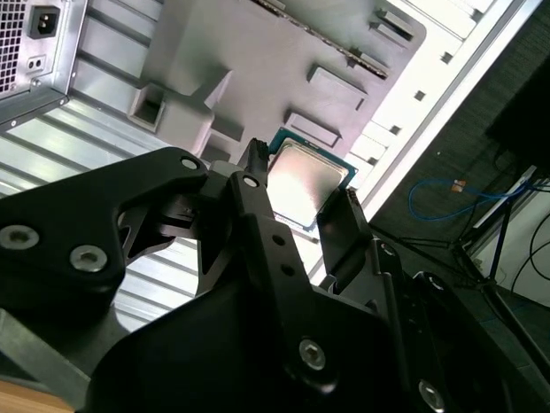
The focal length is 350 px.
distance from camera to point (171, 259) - 45.1 centimeters
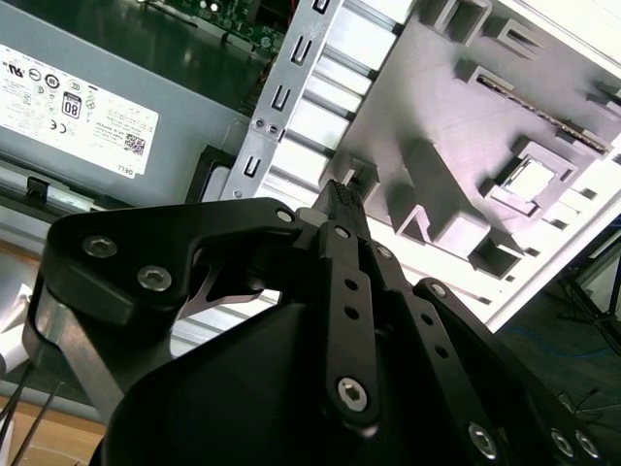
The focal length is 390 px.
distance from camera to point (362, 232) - 13.8 centimeters
